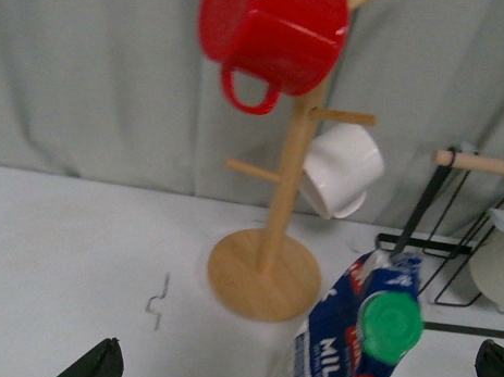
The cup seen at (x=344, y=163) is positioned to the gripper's right.
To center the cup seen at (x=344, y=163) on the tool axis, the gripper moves 73 millimetres to the right and 54 millimetres down.
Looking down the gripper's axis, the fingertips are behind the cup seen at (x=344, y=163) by 291 millimetres.
